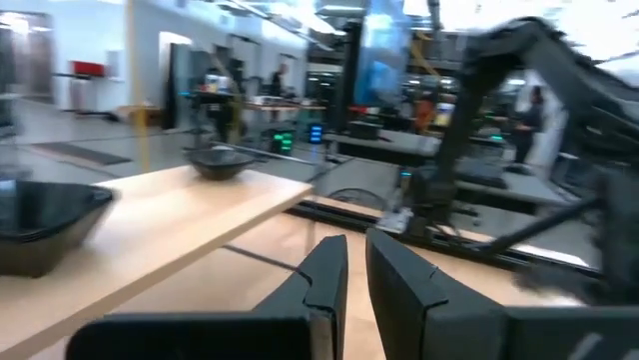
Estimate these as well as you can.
the camera and the surface at [514, 244] less than 0.3 meters apart? Answer: no
i need the depth for the surface at [374, 66]
Answer in meters. Answer: 1.16
Please report the distance between the lens and the surface at [396, 28]. Answer in meters. Answer: 1.26
